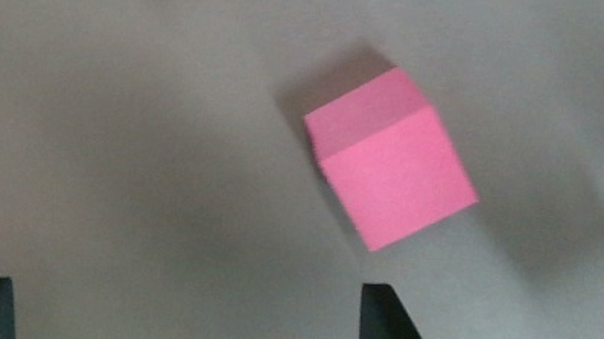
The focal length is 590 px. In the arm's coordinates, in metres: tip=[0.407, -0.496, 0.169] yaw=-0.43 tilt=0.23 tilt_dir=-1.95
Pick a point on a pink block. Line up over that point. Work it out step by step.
Pink block: at (388, 158)
Spot straight below the gripper: (202, 103)
Error right in the image ≈ 0.090 m
Error up in the image ≈ -0.011 m
Image right, in the arm's axes = (cos(yaw), sin(yaw)) = (cos(-0.43), sin(-0.43)) = (0.909, -0.417)
Image up, in the arm's axes = (-sin(yaw), cos(yaw)) = (0.417, 0.909)
Move = error right × image right + error up × image up = 0.090 × (0.909, -0.417) + (-0.011) × (0.417, 0.909) = (0.077, -0.048) m
Goal = tip + move = (0.407, -0.496) + (0.077, -0.048) = (0.484, -0.544) m
Distance to move = √(0.077² + (-0.048)²) = 0.091 m
Already lined up (within 0.02 m)? 0.091 ≥ 0.02, so no
